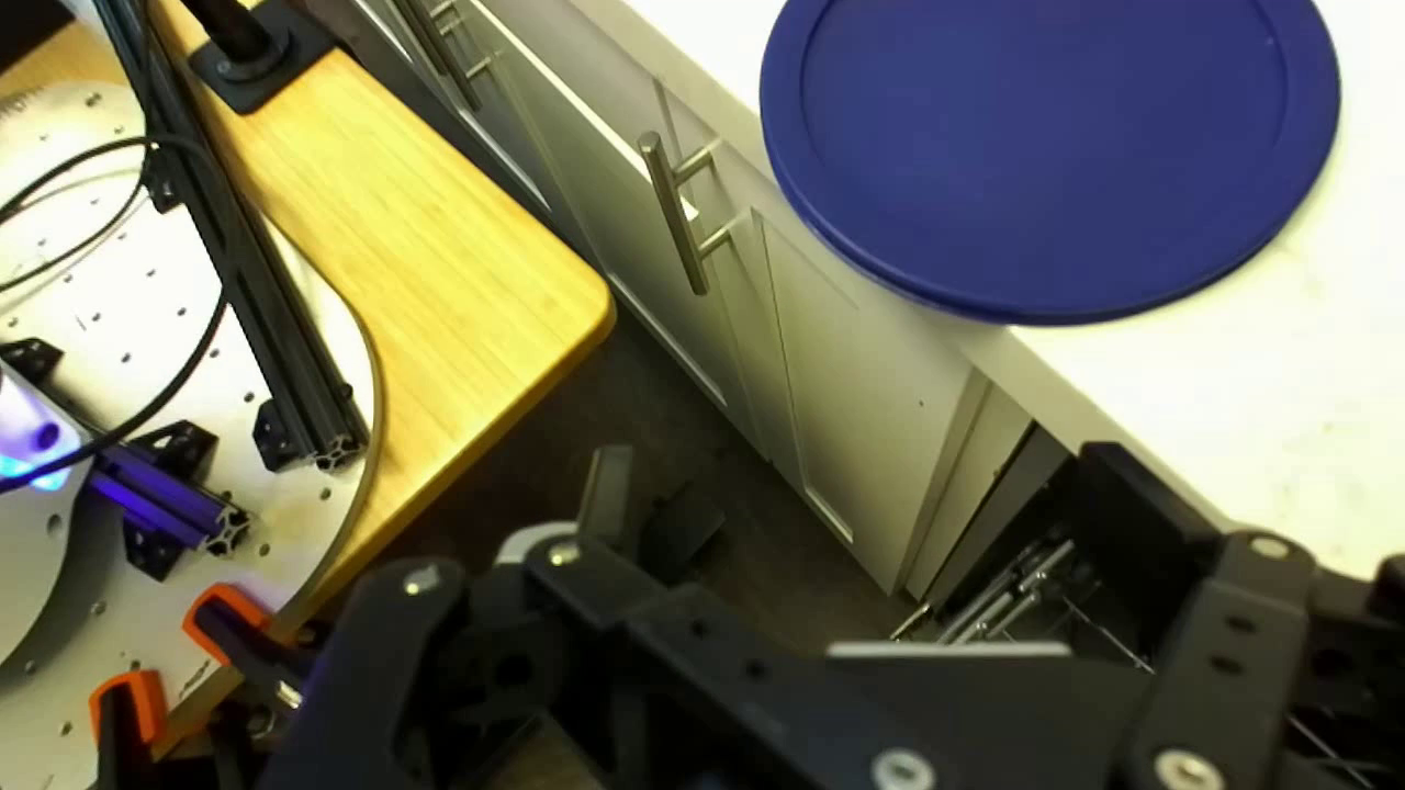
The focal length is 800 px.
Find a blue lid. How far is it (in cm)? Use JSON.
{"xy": [1046, 155], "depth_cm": 26.7}
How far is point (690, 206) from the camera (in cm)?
53.4
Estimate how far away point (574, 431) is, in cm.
127.9
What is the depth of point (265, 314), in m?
0.439
